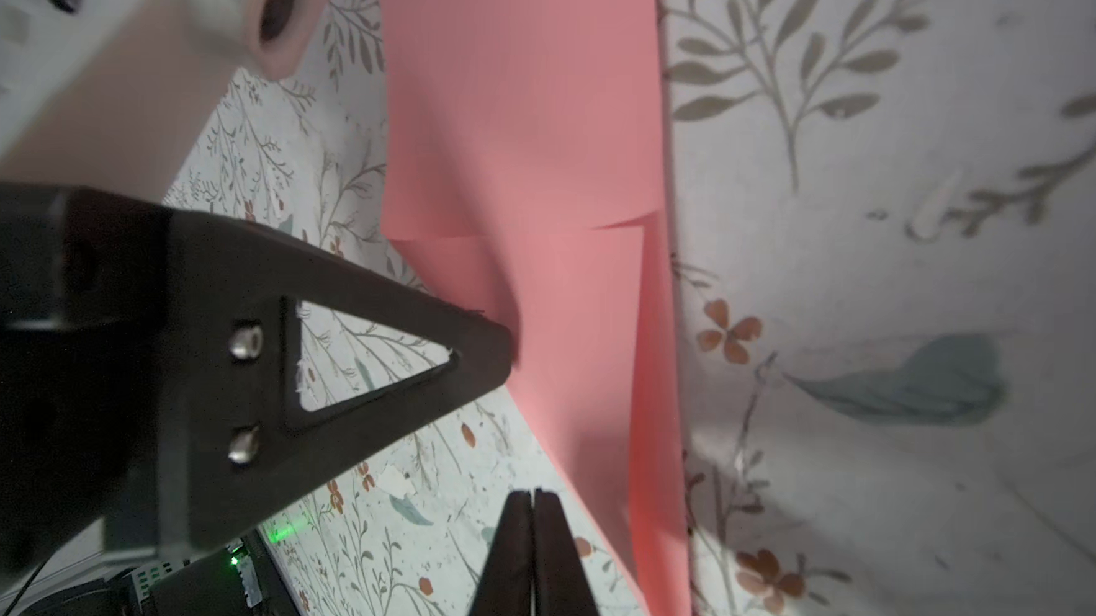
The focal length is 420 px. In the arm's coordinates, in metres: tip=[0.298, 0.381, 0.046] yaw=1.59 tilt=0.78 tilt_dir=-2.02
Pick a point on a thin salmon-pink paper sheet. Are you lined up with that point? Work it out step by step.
Thin salmon-pink paper sheet: at (522, 217)
Spot straight below the gripper: (590, 467)
Error right in the picture ≈ -0.020 m
Error up in the picture ≈ 0.063 m
Picture right, in the arm's axes = (cos(yaw), sin(yaw)) = (cos(1.59), sin(1.59)) = (-0.019, 1.000)
Picture up, in the arm's axes = (-sin(yaw), cos(yaw)) = (-1.000, -0.019)
Move = error right * picture right + error up * picture up = -0.020 * (-0.019, 1.000) + 0.063 * (-1.000, -0.019) = (-0.063, -0.021) m
New position = tip + move = (0.298, 0.381) + (-0.063, -0.021) = (0.235, 0.360) m
Length of the move = sqrt((-0.063)^2 + (-0.021)^2) = 0.066 m
Lined up (within 0.02 m)? 0.066 >= 0.02, so no
